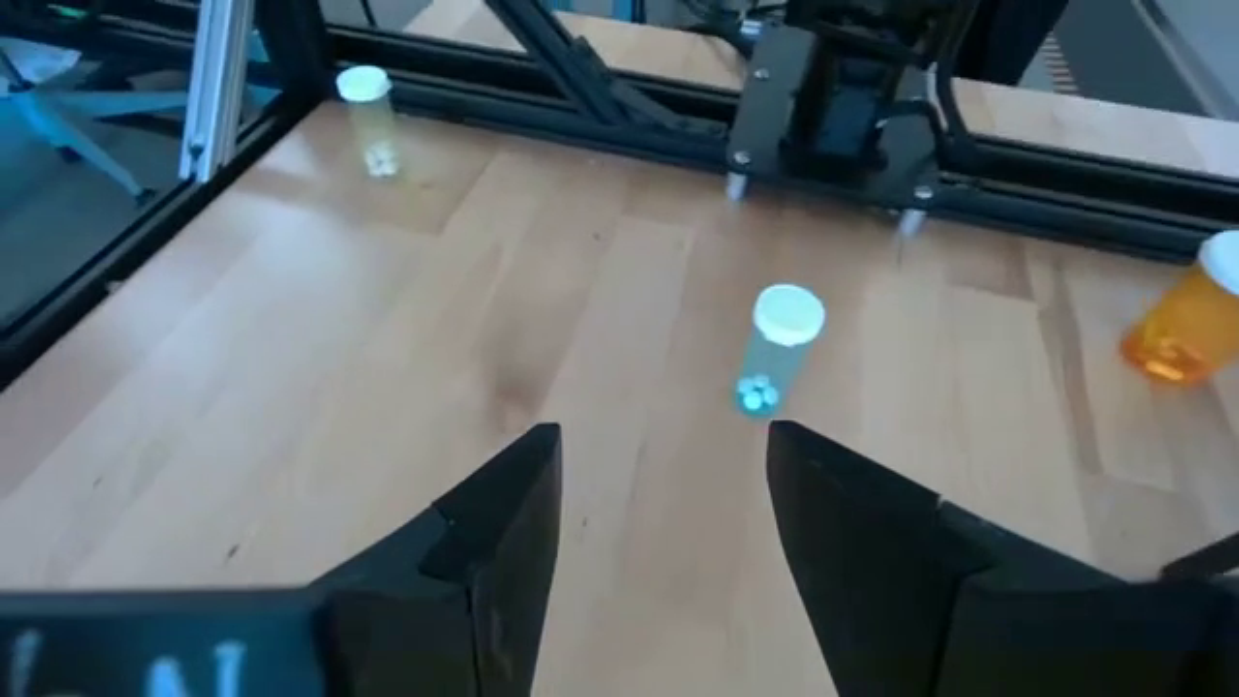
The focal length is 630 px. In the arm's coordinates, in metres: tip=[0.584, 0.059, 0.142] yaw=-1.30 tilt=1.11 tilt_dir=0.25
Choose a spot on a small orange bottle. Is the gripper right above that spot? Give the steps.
Small orange bottle: at (1181, 341)
Spot straight below the gripper: (633, 678)
Gap right in the picture ≈ 0.265 m
Gap up in the picture ≈ 0.143 m
Picture right, in the arm's axes = (cos(yaw), sin(yaw)) = (cos(-1.30), sin(-1.30)) = (0.267, -0.964)
Picture up, in the arm's axes = (-sin(yaw), cos(yaw)) = (0.964, 0.267)
Move = gap right · picture right + gap up · picture up = 0.265 · (0.267, -0.964) + 0.143 · (0.964, 0.267) = (0.209, -0.217) m
Target = tip + move = (0.584, 0.059) + (0.209, -0.217) = (0.793, -0.158) m
Distance to move = √(0.209² + (-0.217)²) = 0.301 m
Lined up (within 0.02 m)? 0.301 ≥ 0.02, so no
